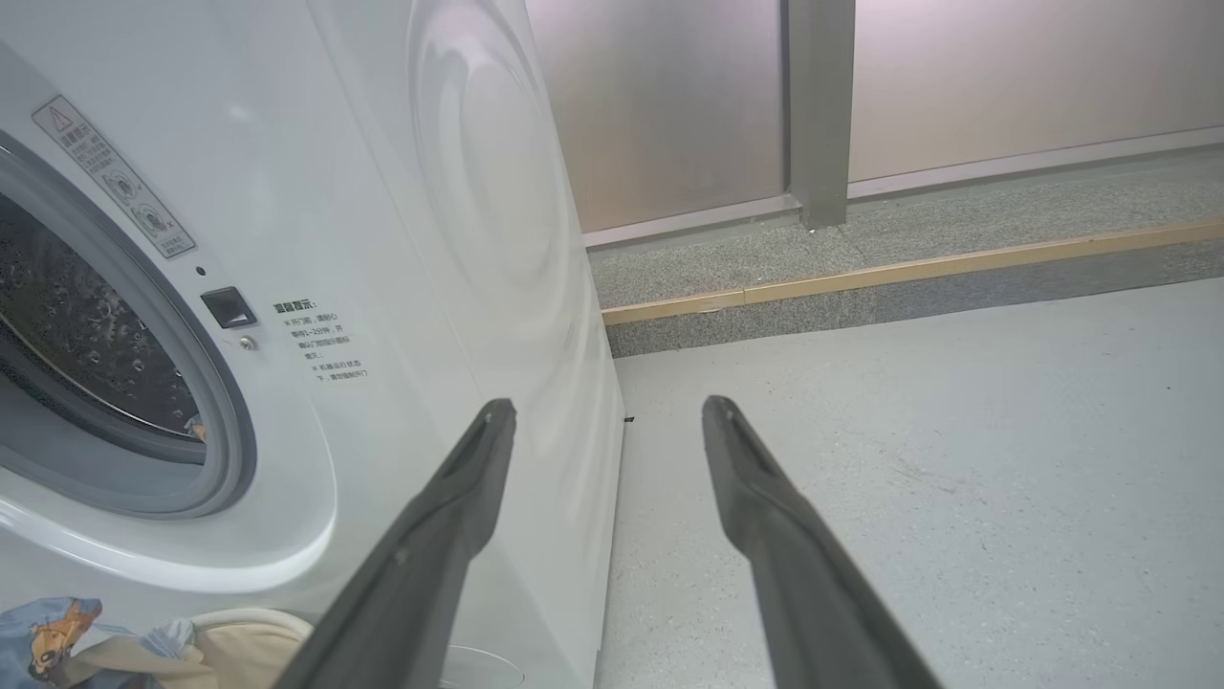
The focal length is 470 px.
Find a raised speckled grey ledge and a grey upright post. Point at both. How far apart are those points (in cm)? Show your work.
Raised speckled grey ledge: at (957, 216), depth ≈ 95.8 cm
Grey upright post: at (819, 105), depth ≈ 91.9 cm
Gap in the image plane ≈ 37.2 cm
Depth gap = 95.8 - 91.9 = 3.9 cm
Total distance = sqrt(gap in the image plane^2 + depth gap^2) = sqrt(37.2^2 + 3.9^2) = 37.4 cm
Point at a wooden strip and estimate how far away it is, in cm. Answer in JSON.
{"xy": [907, 271], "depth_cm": 85.6}
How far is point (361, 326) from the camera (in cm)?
22.4
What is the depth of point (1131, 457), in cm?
55.5
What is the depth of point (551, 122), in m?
0.540
